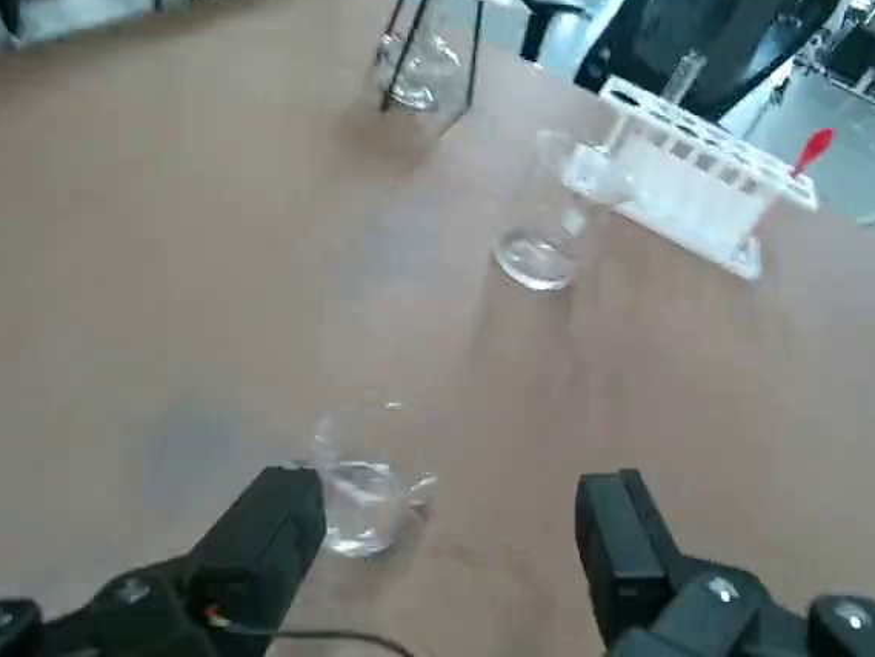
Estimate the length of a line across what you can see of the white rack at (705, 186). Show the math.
Actual span ≈ 11.7 cm
Edges: (663, 235), (720, 128)
Apparent span = sqrt((720 - 663)^2 + (235 - 128)^2) = 121 px
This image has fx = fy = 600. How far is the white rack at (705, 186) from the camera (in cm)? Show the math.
Depth = focal length * actual span / apparent span = 600 * 11.7 / 121 = 58.0 cm
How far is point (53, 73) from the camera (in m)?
0.442
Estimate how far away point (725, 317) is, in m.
0.525
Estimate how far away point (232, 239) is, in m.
0.383
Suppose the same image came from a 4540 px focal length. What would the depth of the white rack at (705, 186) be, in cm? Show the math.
Depth = focal length * actual span / apparent span = 4540 * 11.7 / 121 = 439.0 cm
